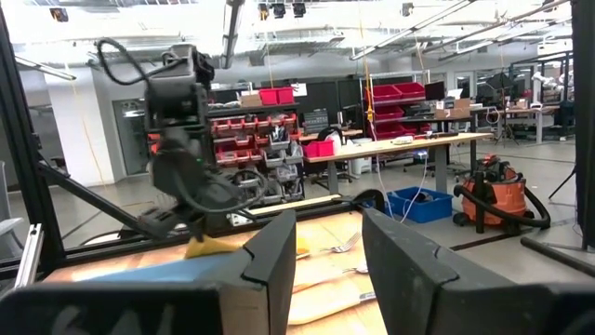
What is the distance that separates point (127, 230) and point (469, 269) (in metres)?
0.829

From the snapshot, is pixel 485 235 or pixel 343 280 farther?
pixel 485 235

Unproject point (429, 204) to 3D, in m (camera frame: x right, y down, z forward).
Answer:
(1.203, 0.336, 2.751)

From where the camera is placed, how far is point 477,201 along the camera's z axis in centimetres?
239.0

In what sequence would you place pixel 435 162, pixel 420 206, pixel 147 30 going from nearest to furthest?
pixel 420 206 → pixel 435 162 → pixel 147 30

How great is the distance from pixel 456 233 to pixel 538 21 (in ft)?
16.038

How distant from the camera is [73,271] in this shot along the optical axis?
2.086ft

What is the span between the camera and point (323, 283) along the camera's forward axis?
1.608ft

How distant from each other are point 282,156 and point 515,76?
480.3 cm

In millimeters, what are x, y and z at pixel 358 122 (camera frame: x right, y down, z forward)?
(778, -589, 3929)

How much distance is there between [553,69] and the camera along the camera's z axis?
4950mm

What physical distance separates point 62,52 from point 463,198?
5.213 meters

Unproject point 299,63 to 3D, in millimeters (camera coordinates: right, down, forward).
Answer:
(18, -1624, 4711)

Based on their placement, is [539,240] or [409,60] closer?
[539,240]

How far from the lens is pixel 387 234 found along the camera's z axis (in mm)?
83

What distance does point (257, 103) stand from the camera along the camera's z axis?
2.310m

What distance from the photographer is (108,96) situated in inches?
181.20

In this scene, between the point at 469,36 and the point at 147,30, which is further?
the point at 469,36

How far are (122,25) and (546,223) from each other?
5.093 meters

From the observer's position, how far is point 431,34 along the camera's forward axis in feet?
16.273

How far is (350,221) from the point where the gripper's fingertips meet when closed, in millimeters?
670

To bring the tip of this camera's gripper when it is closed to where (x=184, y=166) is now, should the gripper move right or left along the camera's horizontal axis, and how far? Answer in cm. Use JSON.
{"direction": "left", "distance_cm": 15.8}

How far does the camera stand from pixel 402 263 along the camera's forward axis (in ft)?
0.242

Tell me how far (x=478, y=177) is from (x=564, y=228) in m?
0.708

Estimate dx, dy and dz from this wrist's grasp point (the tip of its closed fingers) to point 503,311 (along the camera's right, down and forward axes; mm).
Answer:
(19, 2, -67)

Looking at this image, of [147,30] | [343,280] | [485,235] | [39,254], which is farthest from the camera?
[147,30]

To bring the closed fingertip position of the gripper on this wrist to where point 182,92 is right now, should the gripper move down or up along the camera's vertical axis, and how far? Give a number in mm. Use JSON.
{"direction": "up", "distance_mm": 123}
